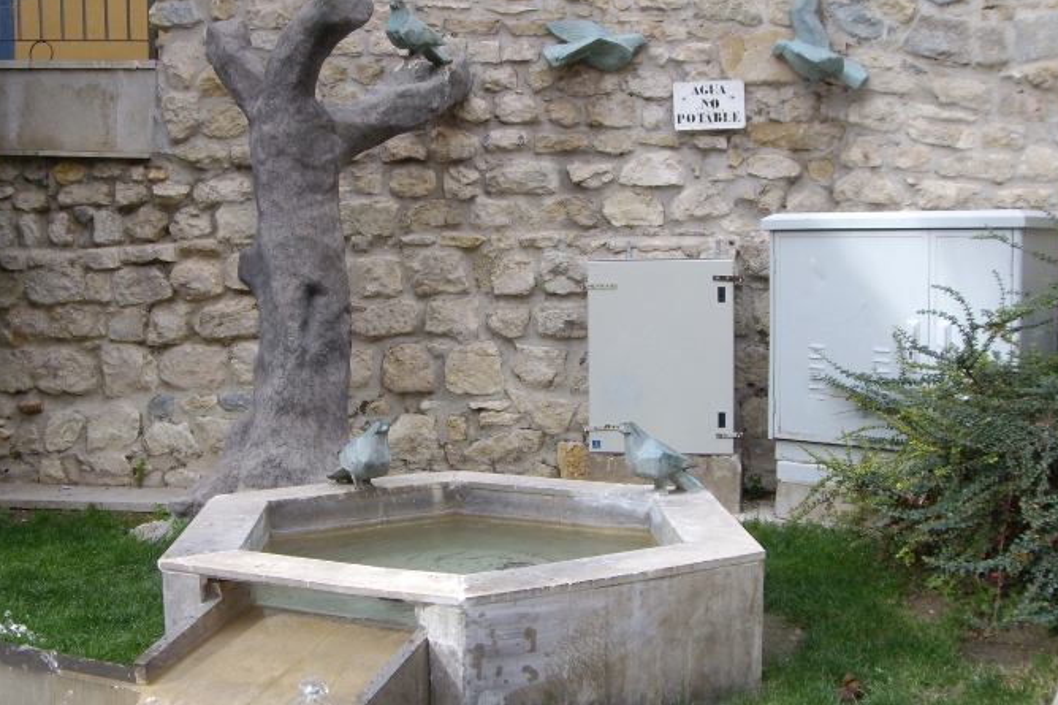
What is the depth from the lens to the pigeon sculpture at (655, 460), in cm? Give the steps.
Opposite edges: (623, 437), (704, 489)
Real size parallel to the image plane ≈ 32.3 cm
Size in the image = √((704 − 623)² + (489 − 437)²) = 96 px
Focal length ≈ 1390 px
Distance from the camera = focal length × real size / size in the image = 1390 × 32.3 / 96 = 467.7 cm
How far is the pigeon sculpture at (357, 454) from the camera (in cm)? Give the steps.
Opposite edges: (369, 423), (369, 483)
Real size parallel to the image plane ≈ 20.8 cm
Size in the image = 483 − 423 = 60 px
Distance from the camera = focal length × real size / size in the image = 1390 × 20.8 / 60 = 481.9 cm
